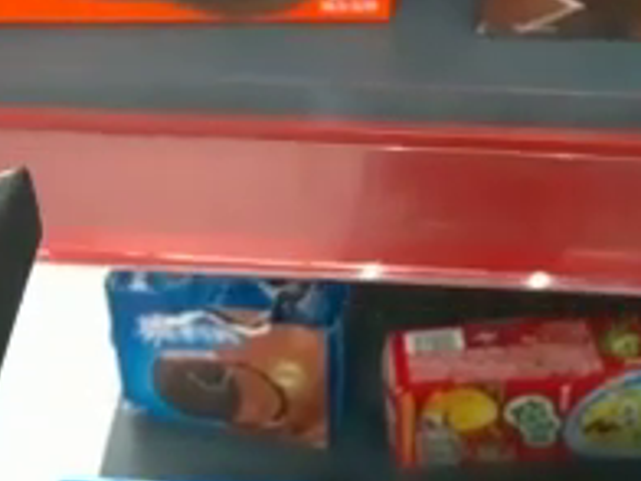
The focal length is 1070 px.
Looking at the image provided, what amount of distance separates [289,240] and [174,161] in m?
0.033

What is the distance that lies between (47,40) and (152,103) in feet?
0.107

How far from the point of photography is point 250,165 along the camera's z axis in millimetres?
254

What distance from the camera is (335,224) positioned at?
0.258 meters

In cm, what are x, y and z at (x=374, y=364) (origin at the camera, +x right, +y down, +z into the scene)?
(3.3, 7.4, 63.1)

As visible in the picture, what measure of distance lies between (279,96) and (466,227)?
54 millimetres

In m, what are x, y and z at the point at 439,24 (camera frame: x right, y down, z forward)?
(0.030, -0.052, 0.263)

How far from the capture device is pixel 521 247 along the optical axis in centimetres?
25.4

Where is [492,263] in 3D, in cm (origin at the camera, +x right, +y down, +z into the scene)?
(4.2, 0.6, 25.6)

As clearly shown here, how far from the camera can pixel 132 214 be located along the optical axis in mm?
264

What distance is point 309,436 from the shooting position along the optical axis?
63.7cm

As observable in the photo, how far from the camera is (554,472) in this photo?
618 millimetres

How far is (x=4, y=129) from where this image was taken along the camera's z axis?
258 millimetres

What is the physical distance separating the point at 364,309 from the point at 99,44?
14.68 inches

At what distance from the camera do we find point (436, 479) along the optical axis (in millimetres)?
623

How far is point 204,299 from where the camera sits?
607 millimetres

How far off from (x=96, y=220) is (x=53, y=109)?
0.093ft
